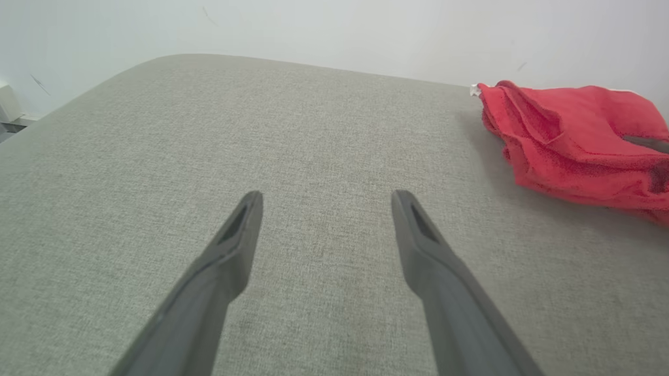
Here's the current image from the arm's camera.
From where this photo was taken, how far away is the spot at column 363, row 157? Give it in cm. approx. 26.2 cm
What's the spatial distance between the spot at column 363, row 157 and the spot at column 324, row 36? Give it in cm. approx. 41.8 cm
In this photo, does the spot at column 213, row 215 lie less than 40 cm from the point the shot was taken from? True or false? true
